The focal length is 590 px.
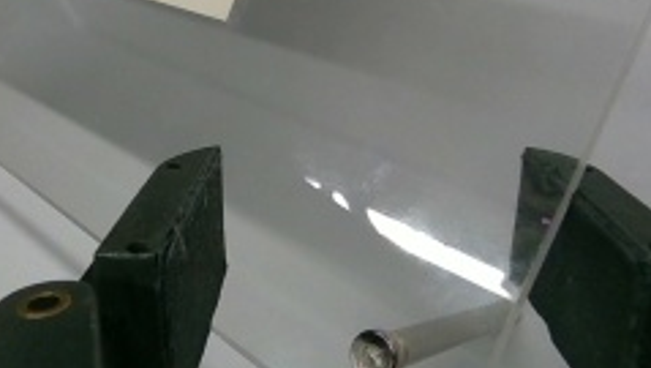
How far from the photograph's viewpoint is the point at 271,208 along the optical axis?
0.592 ft

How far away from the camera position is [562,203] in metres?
0.091

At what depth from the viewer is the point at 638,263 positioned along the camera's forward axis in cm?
7.2

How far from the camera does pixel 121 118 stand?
0.219 m

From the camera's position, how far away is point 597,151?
164 mm

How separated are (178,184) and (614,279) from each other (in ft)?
0.206

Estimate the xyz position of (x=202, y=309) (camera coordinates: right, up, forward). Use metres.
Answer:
(-0.018, -0.019, 0.090)

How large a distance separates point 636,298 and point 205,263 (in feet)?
0.195

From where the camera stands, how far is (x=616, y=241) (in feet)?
0.251

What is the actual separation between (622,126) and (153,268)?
143 mm

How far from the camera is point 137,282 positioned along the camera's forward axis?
0.235 feet

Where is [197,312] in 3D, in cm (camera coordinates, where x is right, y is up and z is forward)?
(-1.9, -1.8, 8.7)

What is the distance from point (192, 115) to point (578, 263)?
15.2 cm

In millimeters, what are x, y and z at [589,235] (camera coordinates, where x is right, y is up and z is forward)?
(37, -7, 83)

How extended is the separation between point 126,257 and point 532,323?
95mm

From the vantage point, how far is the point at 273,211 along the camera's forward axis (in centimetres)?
17.9

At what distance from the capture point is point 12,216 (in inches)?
8.37

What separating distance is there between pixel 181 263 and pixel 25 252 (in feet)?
0.489
